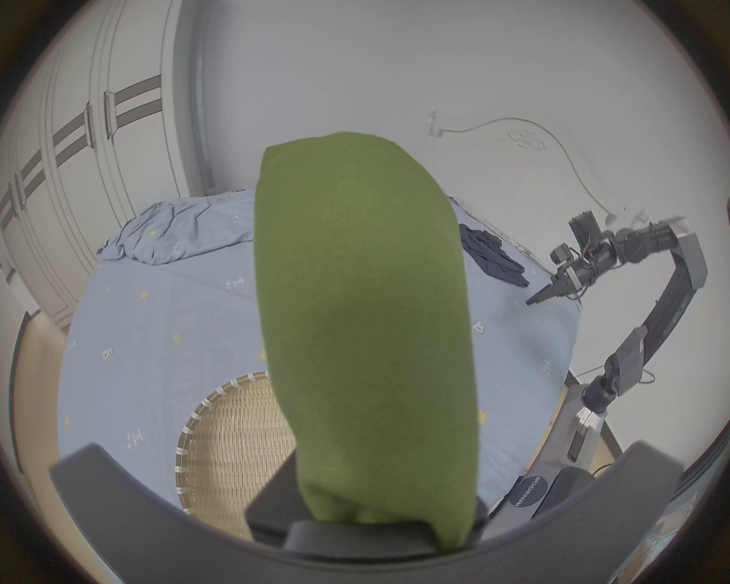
When you look at this photo, can you tell me which of the two, the spot at (x=521, y=170) or the spot at (x=216, y=362), is positioned farther away from the camera that took it? Answer in a sentence.
Between the spot at (x=521, y=170) and the spot at (x=216, y=362), the greater distance from the camera belongs to the spot at (x=521, y=170).
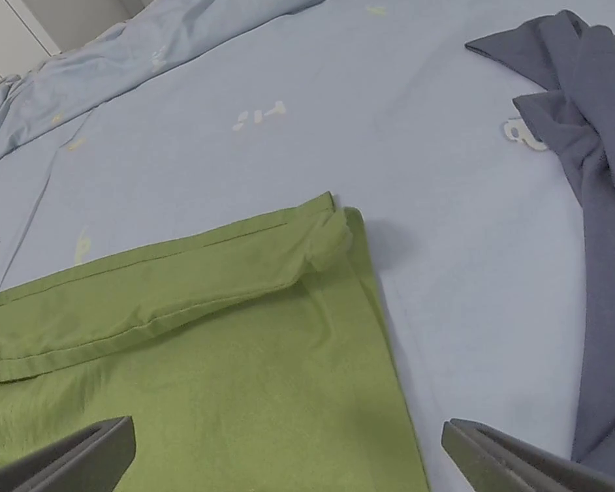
When you look at this photo, can you tell me which of the two, the spot at (x=37, y=388) or the spot at (x=586, y=234), is positioned farther away from the camera that took it? Answer in a sentence.
Between the spot at (x=37, y=388) and the spot at (x=586, y=234), the greater distance from the camera belongs to the spot at (x=37, y=388).
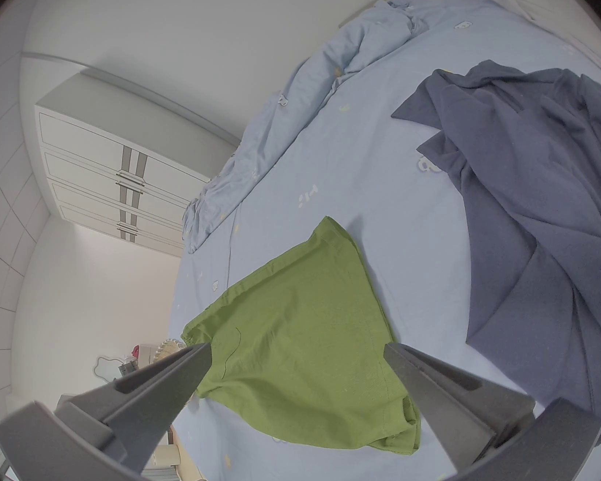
When you look at this photo, can you tell me which of the two, the spot at (x=421, y=362) or the spot at (x=127, y=291), is positioned farther away from the camera that took it? Answer in a sentence.
Between the spot at (x=421, y=362) and the spot at (x=127, y=291), the greater distance from the camera belongs to the spot at (x=127, y=291).
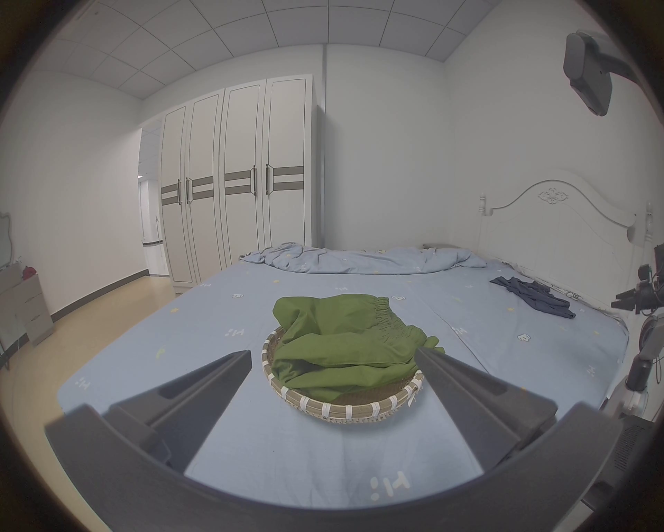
When you look at this photo, can you tell me which of the two, the spot at (x=323, y=119) or the spot at (x=282, y=168), is positioned farther away from the camera that took it? Answer in a sentence.
Between the spot at (x=323, y=119) and the spot at (x=282, y=168), the greater distance from the camera belongs to the spot at (x=323, y=119).
